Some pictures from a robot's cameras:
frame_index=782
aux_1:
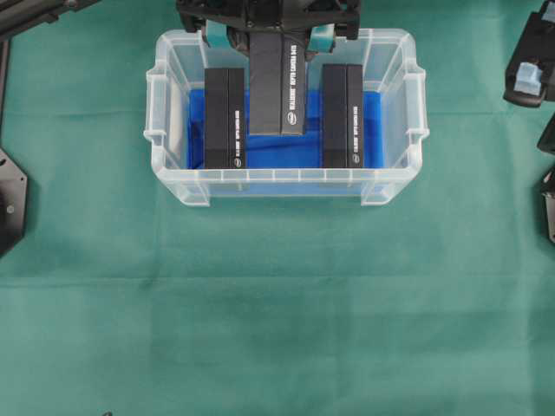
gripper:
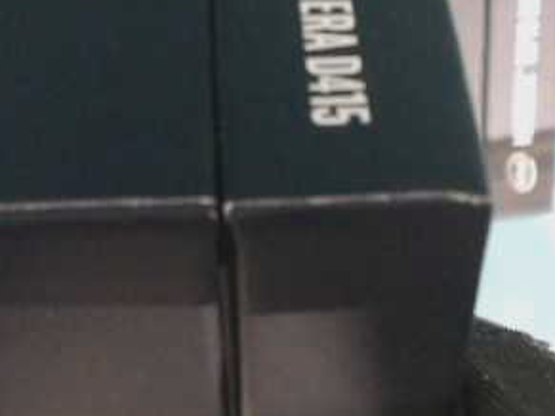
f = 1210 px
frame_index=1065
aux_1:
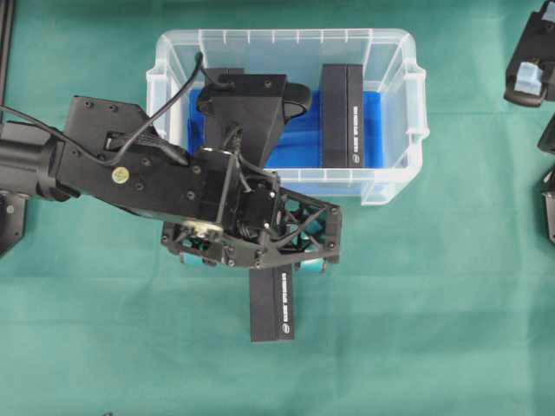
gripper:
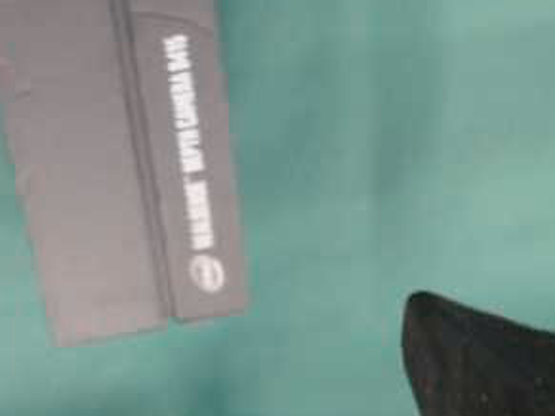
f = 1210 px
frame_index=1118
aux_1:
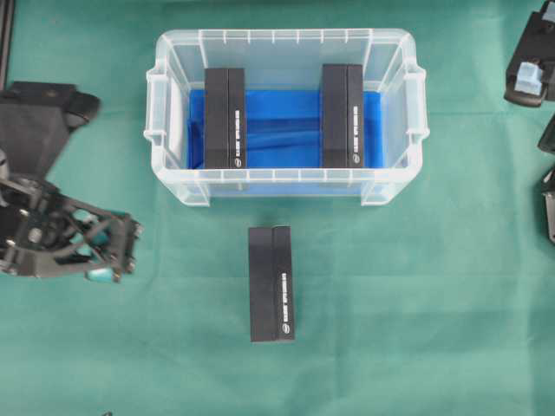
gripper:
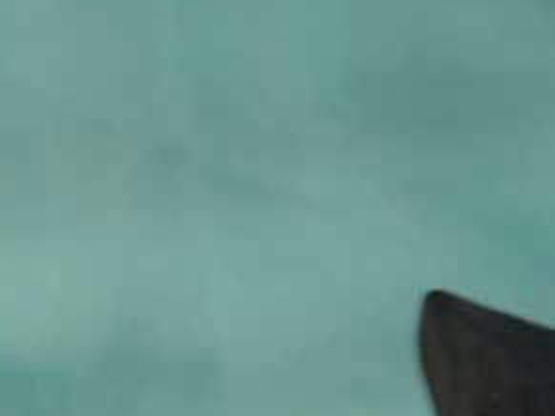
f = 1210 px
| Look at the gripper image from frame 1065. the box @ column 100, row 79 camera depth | 286 mm |
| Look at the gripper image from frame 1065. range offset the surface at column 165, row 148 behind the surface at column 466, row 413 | 150 mm |
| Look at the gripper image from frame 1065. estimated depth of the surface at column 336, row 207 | 426 mm |
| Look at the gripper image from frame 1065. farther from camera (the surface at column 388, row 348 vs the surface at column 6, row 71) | the surface at column 388, row 348 |
